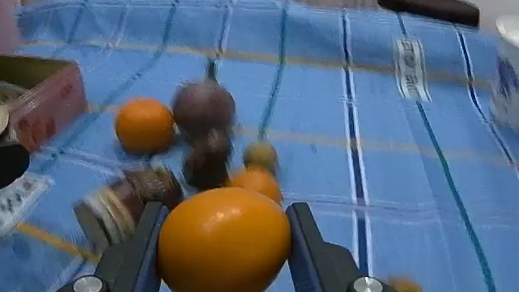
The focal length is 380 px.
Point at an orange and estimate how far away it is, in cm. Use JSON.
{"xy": [224, 243], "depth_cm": 9.3}
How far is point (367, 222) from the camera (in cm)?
22.1
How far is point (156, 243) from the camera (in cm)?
9.8
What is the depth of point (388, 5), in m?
1.898
